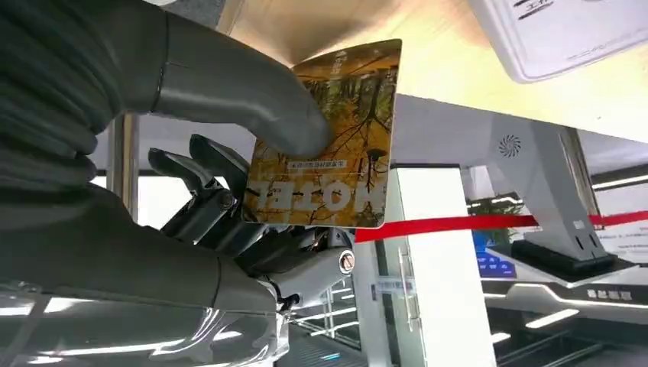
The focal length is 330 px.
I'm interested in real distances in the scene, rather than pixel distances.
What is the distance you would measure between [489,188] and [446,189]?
677 millimetres

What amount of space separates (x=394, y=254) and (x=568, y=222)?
7.681 feet

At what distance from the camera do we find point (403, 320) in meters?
3.368

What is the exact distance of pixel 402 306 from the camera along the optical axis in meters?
3.378

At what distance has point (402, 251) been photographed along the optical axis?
334.9 centimetres

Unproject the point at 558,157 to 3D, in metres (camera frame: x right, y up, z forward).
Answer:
(0.904, 0.113, 1.267)

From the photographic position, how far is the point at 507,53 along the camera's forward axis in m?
0.120

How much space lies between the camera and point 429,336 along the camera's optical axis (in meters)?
3.092

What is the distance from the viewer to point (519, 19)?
0.100 meters

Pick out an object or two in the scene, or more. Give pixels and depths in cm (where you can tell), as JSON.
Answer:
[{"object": "grey card sensor", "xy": [558, 30], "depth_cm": 10.9}, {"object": "yellow hotel card", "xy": [328, 137]}]

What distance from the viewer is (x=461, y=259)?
138.38 inches

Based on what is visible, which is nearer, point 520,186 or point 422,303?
point 520,186

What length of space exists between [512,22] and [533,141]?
1372 millimetres

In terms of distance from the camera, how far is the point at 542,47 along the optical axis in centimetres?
11.8

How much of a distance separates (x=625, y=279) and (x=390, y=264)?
423.6 centimetres

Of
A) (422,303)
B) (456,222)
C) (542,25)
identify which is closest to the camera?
(542,25)

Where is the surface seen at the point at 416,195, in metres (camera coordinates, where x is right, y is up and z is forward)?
(0.997, -0.098, 3.569)

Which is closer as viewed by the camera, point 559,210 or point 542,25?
point 542,25
